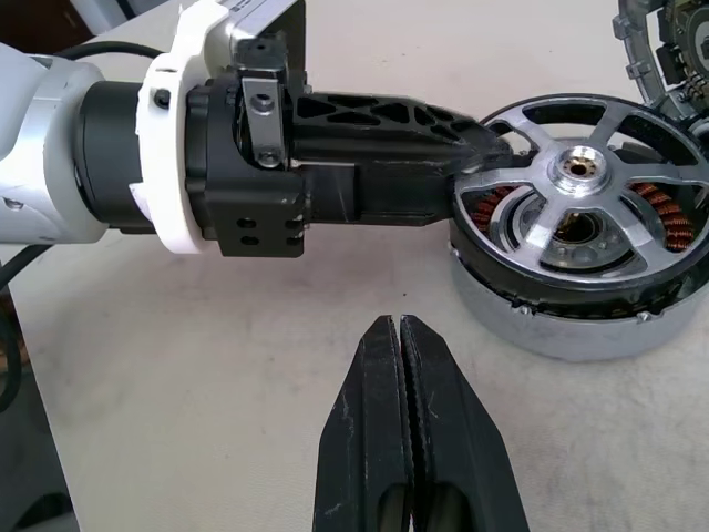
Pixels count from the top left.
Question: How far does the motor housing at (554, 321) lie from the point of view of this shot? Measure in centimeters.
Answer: 13.3 centimeters

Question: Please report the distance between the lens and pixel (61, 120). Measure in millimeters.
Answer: 125 millimeters

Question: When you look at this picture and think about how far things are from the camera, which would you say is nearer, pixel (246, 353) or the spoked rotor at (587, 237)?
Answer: the spoked rotor at (587, 237)

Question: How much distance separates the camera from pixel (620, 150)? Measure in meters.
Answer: 0.149 meters

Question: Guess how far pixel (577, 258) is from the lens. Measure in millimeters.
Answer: 130 millimeters

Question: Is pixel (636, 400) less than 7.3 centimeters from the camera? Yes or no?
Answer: no

